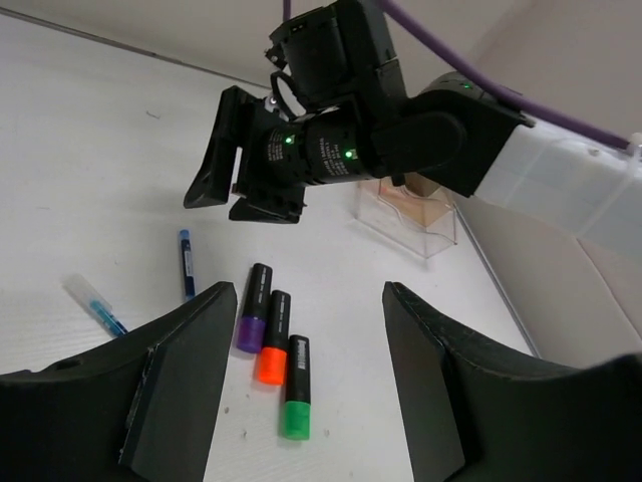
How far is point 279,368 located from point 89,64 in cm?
43.7

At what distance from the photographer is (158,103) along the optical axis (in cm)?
51.4

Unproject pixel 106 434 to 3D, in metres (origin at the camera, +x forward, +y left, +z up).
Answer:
(0.062, 0.035, -0.030)

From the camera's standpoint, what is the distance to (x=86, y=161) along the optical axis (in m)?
0.412

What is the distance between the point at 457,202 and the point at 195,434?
86.6 centimetres

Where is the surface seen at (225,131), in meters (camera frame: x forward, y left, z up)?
(0.332, 0.084, 0.098)

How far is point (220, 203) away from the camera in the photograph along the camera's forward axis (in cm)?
34.6

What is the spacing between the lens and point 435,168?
251 mm

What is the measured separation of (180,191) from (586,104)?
0.689 metres

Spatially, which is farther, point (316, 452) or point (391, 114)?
point (316, 452)

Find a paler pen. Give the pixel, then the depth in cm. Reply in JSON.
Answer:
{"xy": [97, 301], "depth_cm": 34.2}

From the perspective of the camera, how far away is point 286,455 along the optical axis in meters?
0.365

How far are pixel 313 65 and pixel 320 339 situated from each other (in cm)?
30.3

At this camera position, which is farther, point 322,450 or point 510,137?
point 322,450

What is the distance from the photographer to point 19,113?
399 millimetres

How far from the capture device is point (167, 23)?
54.8 cm

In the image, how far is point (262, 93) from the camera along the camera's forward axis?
666 mm

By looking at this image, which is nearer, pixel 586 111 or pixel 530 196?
pixel 530 196
